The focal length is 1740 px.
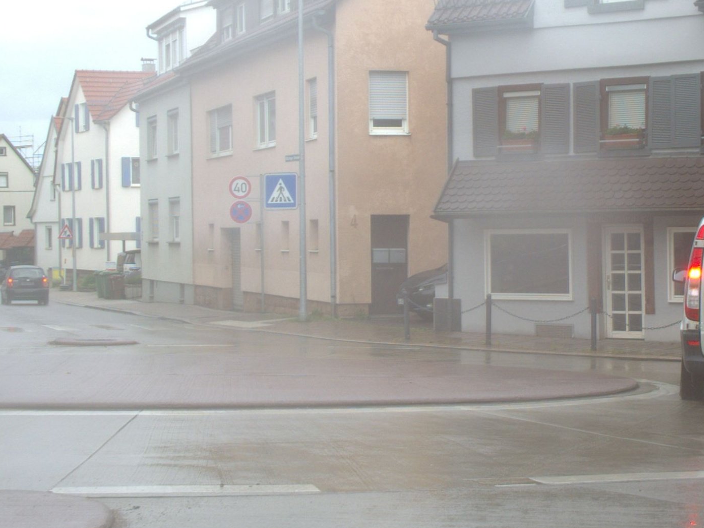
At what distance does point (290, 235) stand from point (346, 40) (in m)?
6.98

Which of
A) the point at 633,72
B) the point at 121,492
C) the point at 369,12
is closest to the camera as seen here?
the point at 121,492

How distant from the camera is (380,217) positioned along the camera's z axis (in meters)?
44.0

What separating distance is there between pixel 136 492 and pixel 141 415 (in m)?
3.98

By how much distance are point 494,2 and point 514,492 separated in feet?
70.5

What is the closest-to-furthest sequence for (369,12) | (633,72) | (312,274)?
(633,72) → (369,12) → (312,274)

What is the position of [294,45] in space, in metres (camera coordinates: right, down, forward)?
(-1.43, -5.38, 43.18)

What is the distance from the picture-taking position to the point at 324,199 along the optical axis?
40534mm

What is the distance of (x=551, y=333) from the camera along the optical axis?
3079 centimetres

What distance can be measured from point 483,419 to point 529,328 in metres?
16.6

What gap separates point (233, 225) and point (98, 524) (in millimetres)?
40760

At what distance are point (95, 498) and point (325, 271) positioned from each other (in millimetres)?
30268

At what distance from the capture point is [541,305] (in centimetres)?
3085

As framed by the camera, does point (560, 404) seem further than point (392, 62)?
No

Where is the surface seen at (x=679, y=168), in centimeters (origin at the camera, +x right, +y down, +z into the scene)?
(541, -156, 2889)

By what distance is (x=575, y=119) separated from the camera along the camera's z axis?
99.7ft

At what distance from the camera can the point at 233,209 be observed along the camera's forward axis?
4968cm

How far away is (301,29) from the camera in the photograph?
41.0m

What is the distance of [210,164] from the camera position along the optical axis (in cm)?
5248

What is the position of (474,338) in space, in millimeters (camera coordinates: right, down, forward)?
(2192, 1325, 31249)

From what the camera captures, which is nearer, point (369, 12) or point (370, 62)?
point (369, 12)

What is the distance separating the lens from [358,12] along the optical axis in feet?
126

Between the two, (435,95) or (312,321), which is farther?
(312,321)
